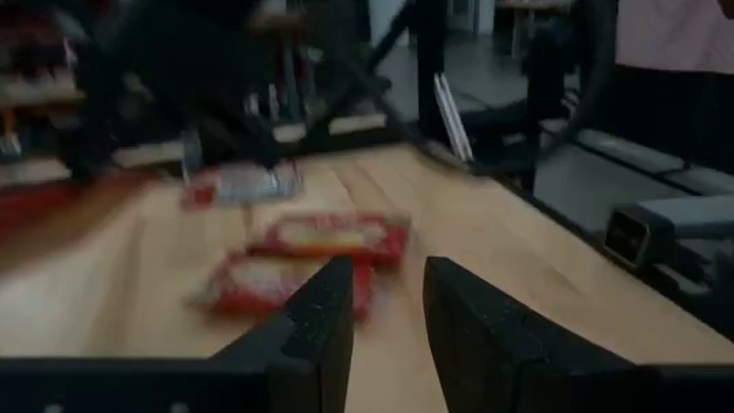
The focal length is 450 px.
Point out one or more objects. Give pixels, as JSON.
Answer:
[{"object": "person", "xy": [722, 18]}]

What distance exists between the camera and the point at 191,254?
1.619ft

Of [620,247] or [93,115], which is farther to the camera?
[620,247]

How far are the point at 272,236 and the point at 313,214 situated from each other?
0.208ft

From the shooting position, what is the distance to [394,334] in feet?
1.198

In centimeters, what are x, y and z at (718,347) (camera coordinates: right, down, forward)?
(25.9, 10.4, 33.4)

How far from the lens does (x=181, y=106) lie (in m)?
0.238

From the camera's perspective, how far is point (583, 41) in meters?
0.739

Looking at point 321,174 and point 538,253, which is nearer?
point 538,253

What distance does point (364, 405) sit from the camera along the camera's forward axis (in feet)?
1.010

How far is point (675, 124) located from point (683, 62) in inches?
17.45

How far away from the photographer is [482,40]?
17.459 ft

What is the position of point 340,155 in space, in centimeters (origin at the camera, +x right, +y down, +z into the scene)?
(-4.5, -8.5, 74.8)

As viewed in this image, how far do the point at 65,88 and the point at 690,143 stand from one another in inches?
142.33

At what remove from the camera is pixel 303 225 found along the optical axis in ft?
1.677

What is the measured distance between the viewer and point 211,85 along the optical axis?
233 mm

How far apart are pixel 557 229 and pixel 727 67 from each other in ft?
7.897

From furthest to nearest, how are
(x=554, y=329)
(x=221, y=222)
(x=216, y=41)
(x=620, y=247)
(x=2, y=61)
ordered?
(x=2, y=61) → (x=221, y=222) → (x=620, y=247) → (x=216, y=41) → (x=554, y=329)
